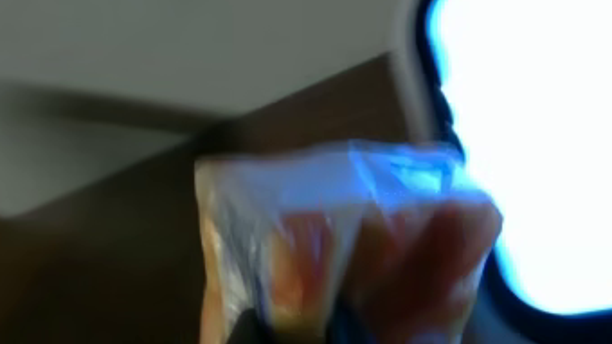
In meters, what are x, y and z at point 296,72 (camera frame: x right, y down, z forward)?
(-0.005, -0.050, 0.291)

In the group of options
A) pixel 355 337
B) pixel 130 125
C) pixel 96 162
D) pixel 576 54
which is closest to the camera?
pixel 355 337

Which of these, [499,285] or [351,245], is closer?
[351,245]

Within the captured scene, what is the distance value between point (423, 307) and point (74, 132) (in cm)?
34.8

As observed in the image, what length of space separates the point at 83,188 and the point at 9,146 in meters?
0.074

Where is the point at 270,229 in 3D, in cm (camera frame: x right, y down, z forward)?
(-0.5, 0.8, 8.7)

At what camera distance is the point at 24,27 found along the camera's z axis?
285 mm

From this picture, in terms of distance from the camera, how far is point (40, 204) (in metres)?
0.525

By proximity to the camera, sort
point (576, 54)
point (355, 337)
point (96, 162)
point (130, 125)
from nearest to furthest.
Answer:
point (355, 337) → point (576, 54) → point (130, 125) → point (96, 162)

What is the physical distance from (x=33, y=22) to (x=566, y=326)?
272mm

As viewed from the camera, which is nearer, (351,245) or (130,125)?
(351,245)

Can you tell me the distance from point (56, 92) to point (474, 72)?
0.294m

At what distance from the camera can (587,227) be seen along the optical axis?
102 millimetres

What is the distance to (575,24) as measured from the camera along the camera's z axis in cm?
10.7

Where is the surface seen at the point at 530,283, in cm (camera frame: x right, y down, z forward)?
(4.0, 2.0, 10.8)

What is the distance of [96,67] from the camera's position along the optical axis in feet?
1.028

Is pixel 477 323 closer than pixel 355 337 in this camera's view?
No

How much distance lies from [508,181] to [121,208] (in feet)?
1.345

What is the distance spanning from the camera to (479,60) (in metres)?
0.120

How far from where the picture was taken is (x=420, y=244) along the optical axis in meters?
0.100

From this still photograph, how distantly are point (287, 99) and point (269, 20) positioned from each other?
0.069 metres

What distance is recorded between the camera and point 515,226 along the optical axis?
0.111 metres

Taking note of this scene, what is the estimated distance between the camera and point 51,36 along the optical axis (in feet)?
0.952
